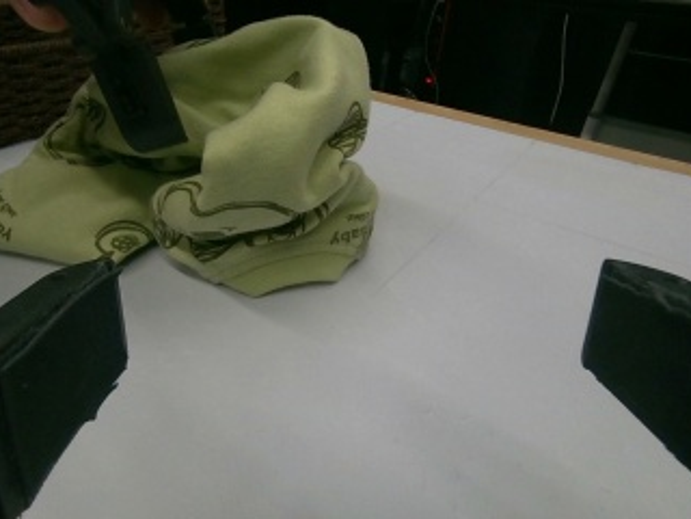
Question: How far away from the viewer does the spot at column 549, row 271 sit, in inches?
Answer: Roughly 10.2 in.

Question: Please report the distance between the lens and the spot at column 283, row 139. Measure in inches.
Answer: Roughly 7.5 in.

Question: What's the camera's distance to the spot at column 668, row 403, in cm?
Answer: Roughly 7.5 cm.

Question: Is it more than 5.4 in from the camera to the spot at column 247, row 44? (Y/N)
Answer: Y.

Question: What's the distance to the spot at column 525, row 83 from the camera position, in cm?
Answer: Roughly 159.0 cm.

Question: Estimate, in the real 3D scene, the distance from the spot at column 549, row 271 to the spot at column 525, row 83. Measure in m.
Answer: Roughly 1.534 m.

